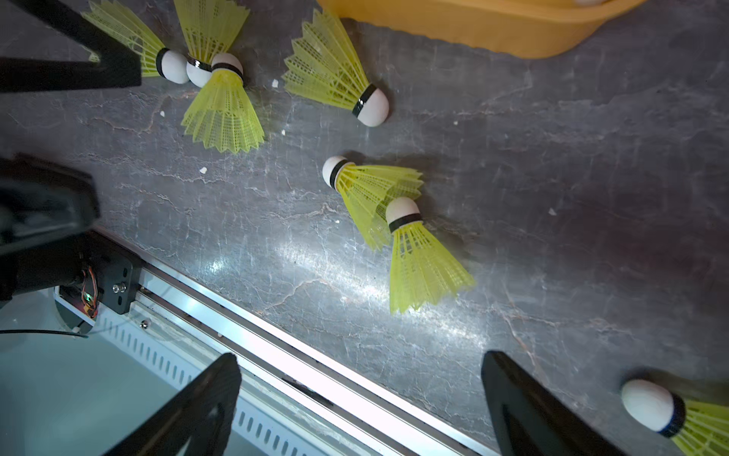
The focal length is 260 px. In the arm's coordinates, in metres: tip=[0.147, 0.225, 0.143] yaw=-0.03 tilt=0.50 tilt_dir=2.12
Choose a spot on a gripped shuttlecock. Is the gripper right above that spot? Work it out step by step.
Gripped shuttlecock: pixel (325, 76)
Going straight down, the gripper lands at: (405, 277)
Gap right in the image: about -0.055 m
Gap up in the image: about 0.145 m
Image right, in the arm's axes = (cos(yaw), sin(yaw)) = (cos(-0.03), sin(-0.03)) = (1.000, -0.030)
Image up, in the arm's axes = (-sin(yaw), cos(yaw)) = (0.030, 1.000)
Move = gap right * image right + gap up * image up = -0.055 * (1.000, -0.030) + 0.145 * (0.030, 1.000) = (-0.051, 0.147) m
Target = tip + move = (0.147, 0.225) + (-0.051, 0.147) = (0.096, 0.372) m
Distance to move = sqrt((-0.051)^2 + 0.147^2) = 0.156 m
Lined up (within 0.02 m)? 0.156 >= 0.02, so no
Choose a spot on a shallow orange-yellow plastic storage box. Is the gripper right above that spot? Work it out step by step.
Shallow orange-yellow plastic storage box: pixel (532, 29)
Going straight down, the gripper lands at: (405, 277)
Gap right in the image: about 0.075 m
Gap up in the image: about 0.151 m
Image right, in the arm's axes = (cos(yaw), sin(yaw)) = (cos(-0.03), sin(-0.03)) = (1.000, -0.030)
Image up, in the arm's axes = (-sin(yaw), cos(yaw)) = (0.030, 1.000)
Move = gap right * image right + gap up * image up = 0.075 * (1.000, -0.030) + 0.151 * (0.030, 1.000) = (0.080, 0.149) m
Target = tip + move = (0.147, 0.225) + (0.080, 0.149) = (0.227, 0.374) m
Distance to move = sqrt(0.080^2 + 0.149^2) = 0.169 m
Lined up (within 0.02 m)? 0.169 >= 0.02, so no
